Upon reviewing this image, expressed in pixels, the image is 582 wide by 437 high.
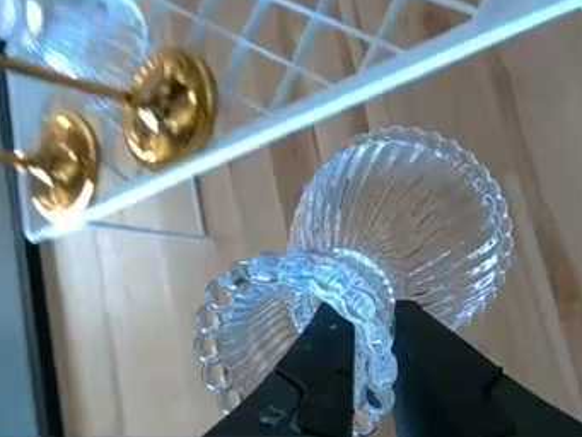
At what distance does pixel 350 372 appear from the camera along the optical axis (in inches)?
2.94

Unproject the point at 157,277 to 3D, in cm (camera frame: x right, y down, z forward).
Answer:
(-12.4, 5.5, 52.2)

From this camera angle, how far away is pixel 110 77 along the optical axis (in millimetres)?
334

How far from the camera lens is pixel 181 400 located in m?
0.492

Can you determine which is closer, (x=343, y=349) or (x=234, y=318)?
(x=343, y=349)

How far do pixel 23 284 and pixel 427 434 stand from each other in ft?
2.077

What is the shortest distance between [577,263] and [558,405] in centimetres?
8.6

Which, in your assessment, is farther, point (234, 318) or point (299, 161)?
point (299, 161)

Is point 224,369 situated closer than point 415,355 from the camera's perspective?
No

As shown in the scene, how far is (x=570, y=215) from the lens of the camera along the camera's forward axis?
324mm

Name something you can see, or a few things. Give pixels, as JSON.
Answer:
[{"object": "ribbed glass holder", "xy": [400, 246]}]

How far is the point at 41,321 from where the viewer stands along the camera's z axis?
61.4 centimetres

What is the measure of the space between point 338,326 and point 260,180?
37.4 cm

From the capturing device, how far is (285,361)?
0.259 feet

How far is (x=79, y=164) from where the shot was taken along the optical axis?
0.340 m

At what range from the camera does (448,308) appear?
13.2 centimetres

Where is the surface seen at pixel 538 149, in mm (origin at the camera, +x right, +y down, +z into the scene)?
(154, -43, 338)

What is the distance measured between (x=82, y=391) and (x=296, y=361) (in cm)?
56.0
